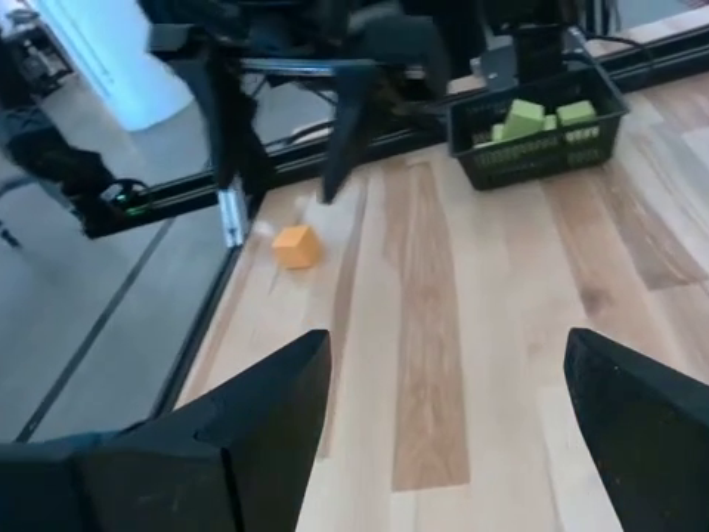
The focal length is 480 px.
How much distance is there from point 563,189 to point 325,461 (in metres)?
0.301

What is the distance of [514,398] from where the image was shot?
282mm

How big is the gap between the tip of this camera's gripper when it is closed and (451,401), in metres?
0.206

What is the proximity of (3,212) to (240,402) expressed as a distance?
4.803m

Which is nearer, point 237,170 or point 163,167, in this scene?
point 237,170

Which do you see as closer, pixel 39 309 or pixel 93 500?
pixel 93 500

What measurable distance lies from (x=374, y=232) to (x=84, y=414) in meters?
1.749

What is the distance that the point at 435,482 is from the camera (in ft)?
0.866

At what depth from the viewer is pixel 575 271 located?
1.105 ft

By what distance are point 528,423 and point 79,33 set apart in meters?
4.166

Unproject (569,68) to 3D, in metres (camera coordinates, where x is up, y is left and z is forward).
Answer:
(0.207, -0.225, 0.477)

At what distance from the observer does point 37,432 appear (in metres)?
1.835

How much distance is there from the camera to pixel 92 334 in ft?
7.223

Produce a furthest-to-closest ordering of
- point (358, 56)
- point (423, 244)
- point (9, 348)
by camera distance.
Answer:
point (9, 348) → point (423, 244) → point (358, 56)

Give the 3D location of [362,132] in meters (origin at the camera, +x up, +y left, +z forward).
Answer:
(0.078, -0.006, 0.281)

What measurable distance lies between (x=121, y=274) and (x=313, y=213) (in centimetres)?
229.5

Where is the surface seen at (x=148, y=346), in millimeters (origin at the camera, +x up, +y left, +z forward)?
(-320, 809, 1979)

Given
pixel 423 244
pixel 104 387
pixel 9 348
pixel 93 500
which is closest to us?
pixel 93 500

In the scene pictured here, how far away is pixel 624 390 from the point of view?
0.076 metres

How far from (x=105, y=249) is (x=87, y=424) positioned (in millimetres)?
1359

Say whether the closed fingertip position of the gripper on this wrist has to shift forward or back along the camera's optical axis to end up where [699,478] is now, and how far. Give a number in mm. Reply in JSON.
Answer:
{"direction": "back", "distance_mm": 48}

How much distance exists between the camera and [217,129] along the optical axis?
0.301m

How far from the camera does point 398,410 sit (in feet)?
1.013

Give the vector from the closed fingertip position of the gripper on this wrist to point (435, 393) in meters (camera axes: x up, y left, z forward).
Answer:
(-0.064, -0.031, 0.200)

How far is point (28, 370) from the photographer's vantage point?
7.144 ft

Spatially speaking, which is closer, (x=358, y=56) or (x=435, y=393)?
(x=358, y=56)

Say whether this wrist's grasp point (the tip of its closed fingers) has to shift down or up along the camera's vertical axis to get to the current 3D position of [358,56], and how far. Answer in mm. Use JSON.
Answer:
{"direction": "up", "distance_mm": 141}
